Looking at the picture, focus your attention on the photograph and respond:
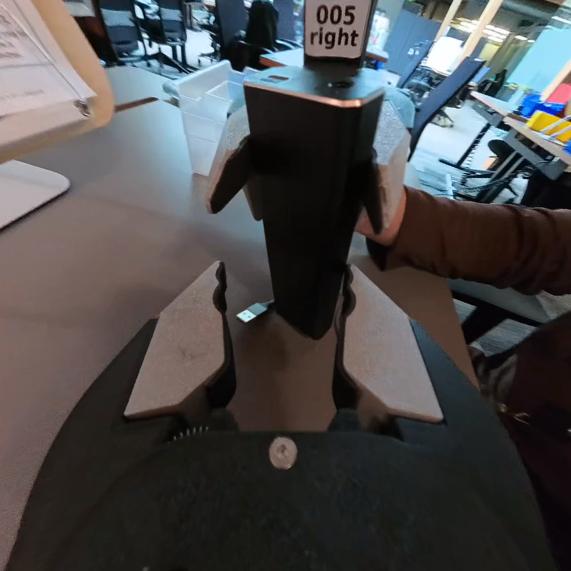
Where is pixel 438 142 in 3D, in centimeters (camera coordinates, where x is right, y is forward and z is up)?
(257.9, 403.8, 240.9)

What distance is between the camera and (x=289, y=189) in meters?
0.10

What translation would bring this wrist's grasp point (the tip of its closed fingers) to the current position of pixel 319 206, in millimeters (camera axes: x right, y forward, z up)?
(15, -51, 18)

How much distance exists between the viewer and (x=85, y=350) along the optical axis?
0.17 m

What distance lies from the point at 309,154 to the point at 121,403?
0.324 feet

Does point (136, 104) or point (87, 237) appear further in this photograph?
point (136, 104)

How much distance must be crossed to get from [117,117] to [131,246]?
325mm

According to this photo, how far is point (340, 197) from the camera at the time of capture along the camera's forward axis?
0.10 metres

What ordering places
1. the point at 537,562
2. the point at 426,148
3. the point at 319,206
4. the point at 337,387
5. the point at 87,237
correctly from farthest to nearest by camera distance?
the point at 426,148 → the point at 87,237 → the point at 319,206 → the point at 337,387 → the point at 537,562

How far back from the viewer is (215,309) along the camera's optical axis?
0.309ft

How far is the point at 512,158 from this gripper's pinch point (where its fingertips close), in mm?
3226

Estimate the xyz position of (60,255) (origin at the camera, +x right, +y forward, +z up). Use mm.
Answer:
(-199, 212, 27)

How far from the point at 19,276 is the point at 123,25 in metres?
2.92

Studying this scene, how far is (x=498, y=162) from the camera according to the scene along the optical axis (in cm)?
278.1

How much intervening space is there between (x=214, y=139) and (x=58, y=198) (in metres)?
0.18

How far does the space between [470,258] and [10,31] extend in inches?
18.72

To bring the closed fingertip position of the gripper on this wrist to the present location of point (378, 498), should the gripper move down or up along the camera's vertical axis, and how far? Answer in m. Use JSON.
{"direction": "down", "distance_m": 0.054}

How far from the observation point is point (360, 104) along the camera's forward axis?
0.07 metres

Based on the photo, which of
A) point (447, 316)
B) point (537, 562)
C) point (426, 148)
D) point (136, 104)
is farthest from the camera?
point (426, 148)

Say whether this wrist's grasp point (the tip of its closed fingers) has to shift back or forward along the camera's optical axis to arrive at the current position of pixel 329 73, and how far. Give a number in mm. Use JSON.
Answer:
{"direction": "back", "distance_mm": 60}

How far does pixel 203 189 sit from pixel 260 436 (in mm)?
338

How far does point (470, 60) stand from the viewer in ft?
5.35

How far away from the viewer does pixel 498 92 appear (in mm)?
4416

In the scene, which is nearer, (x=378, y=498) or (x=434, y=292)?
(x=378, y=498)

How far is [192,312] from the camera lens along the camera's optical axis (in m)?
0.09

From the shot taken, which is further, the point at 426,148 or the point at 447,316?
the point at 426,148

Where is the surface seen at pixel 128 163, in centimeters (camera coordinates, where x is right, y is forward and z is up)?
(-21.4, 32.8, 16.8)
